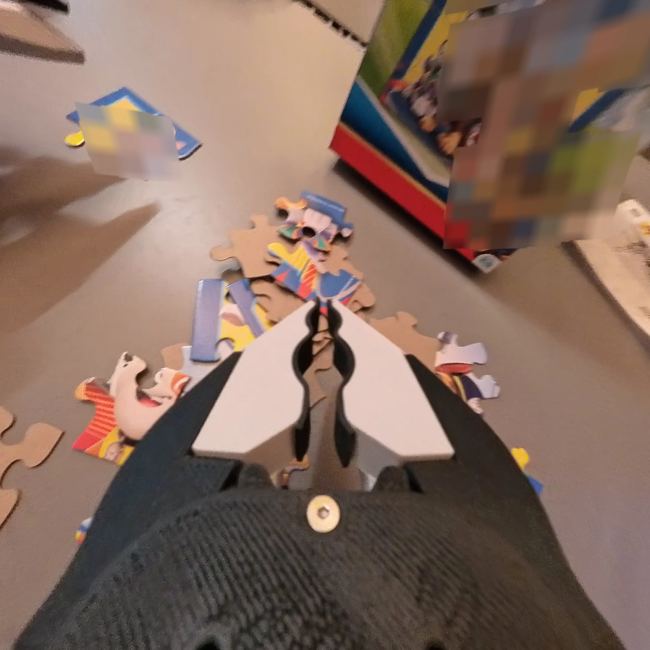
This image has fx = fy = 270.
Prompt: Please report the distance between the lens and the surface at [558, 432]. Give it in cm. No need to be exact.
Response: 21 centimetres

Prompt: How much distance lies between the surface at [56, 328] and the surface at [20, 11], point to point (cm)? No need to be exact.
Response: 17 centimetres

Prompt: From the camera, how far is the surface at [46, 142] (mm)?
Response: 213 millimetres

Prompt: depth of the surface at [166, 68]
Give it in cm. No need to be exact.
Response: 26 centimetres

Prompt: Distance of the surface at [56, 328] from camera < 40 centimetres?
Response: yes

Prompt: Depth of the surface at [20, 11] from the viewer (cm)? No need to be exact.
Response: 14 centimetres

